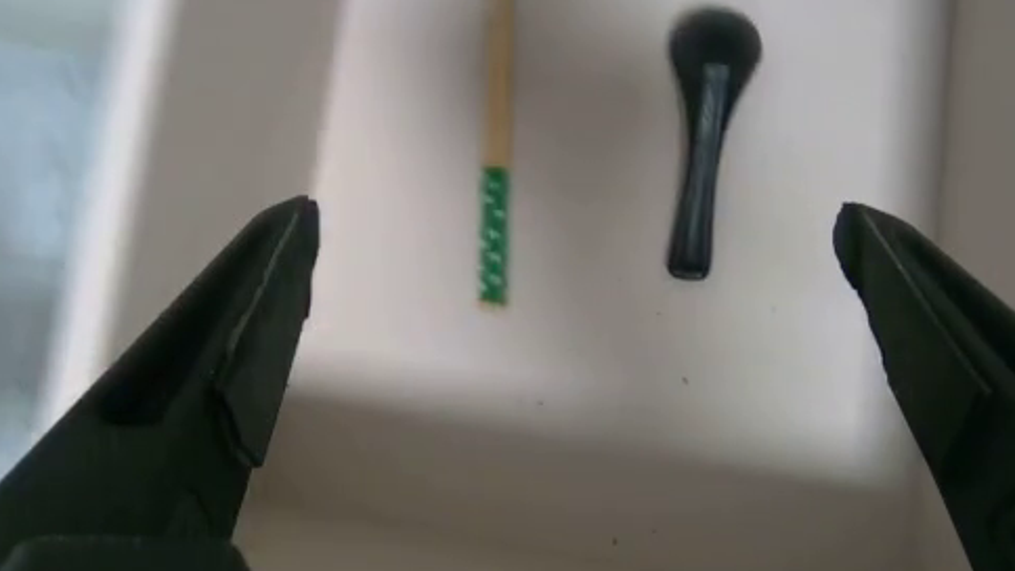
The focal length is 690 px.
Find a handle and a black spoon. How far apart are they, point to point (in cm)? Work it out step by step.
Handle: at (690, 238), depth ~ 34.6 cm
Black spoon: at (714, 36), depth ~ 34.1 cm
Gap across the image ~ 10.1 cm
Depth gap = 34.6 - 34.1 = 0.5 cm
Straight-line distance = sqrt(gap across the image**2 + depth gap**2) = sqrt(10.1**2 + 0.5**2) = 10.1 cm
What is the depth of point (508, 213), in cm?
36.5
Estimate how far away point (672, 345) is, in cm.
35.0
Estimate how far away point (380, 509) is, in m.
0.363
